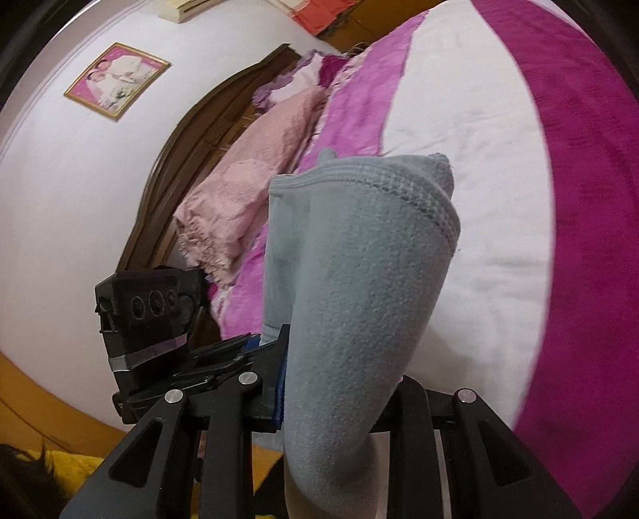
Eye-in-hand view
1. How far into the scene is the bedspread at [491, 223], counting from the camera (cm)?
16.9 centimetres
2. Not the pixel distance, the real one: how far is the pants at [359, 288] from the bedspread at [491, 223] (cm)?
18.6 centimetres
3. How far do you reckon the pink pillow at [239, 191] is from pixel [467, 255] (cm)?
68.4 centimetres
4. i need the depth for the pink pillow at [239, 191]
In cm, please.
70.7 centimetres
